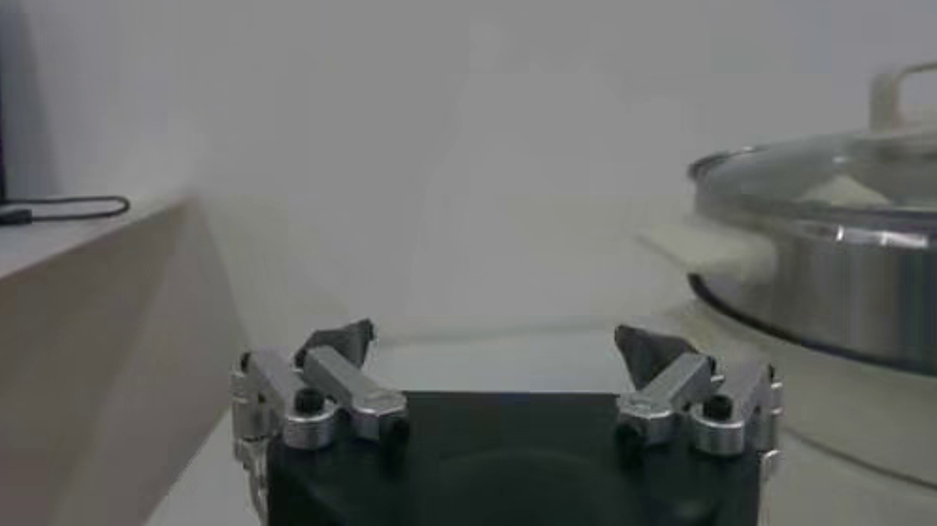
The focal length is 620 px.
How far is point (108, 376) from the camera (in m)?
0.722
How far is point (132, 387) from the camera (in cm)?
72.4
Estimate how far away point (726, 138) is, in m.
0.682
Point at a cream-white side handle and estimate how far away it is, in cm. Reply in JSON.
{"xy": [709, 247], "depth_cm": 33.0}
